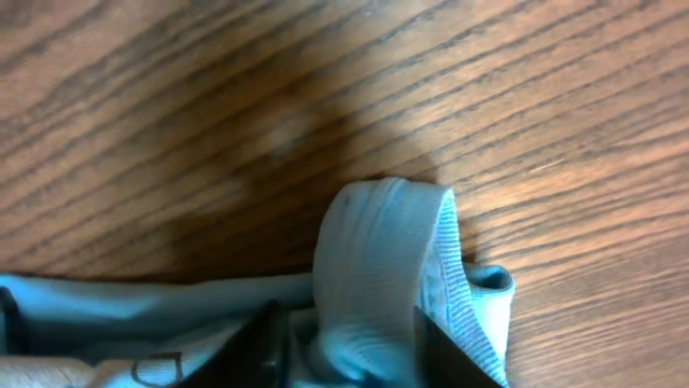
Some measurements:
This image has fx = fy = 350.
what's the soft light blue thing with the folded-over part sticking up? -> It looks like a piece of light blue fabric, though I can't tell what kind of item it is.
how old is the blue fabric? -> Can't tell from the photo.
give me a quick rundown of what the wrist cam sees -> A bunched-up piece of light blue fabric lies on a brown surface with dark wood grain. One part of the fabric is folded up toward the camera, and there are blurry dark shapes along the bottom edge. A soft shadow falls on the surface next to the cloth.
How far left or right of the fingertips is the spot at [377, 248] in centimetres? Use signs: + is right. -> 0.9
